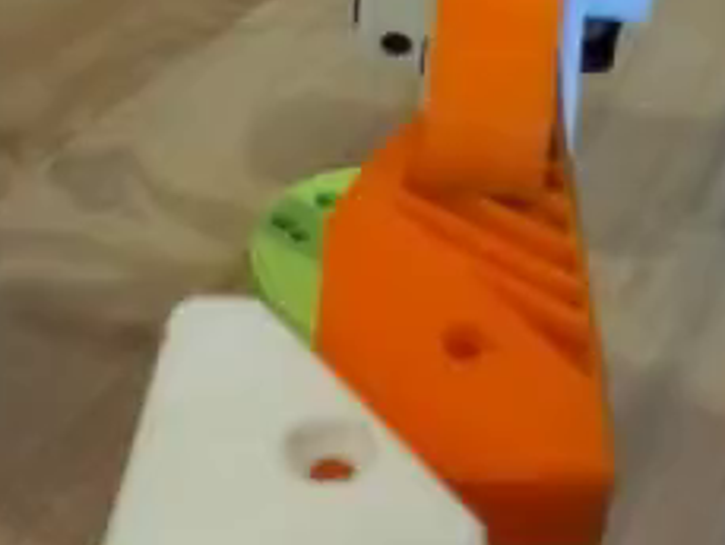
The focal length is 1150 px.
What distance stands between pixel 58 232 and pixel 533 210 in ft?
0.917

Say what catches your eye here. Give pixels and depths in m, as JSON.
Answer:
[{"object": "wedge", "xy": [292, 248], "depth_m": 0.391}]

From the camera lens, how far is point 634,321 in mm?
403

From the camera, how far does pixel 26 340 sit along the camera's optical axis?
38.1cm

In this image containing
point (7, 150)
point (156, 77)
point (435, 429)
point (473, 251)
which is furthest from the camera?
point (156, 77)

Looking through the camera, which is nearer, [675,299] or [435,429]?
[435,429]

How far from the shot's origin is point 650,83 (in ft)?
1.699

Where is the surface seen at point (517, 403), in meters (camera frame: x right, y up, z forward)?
(0.018, -0.015, 0.135)

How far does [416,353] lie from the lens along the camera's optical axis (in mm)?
144

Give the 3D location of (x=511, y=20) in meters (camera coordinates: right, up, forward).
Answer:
(0.022, 0.037, 0.166)

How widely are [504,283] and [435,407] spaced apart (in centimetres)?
2.5

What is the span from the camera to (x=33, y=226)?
1.378ft

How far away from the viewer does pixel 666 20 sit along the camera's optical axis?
0.561 meters

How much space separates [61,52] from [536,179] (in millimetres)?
375

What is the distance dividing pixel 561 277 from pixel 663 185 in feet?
1.057

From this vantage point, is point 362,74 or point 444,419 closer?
point 444,419

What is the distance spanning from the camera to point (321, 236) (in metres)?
0.396

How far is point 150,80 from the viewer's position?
49.1 cm
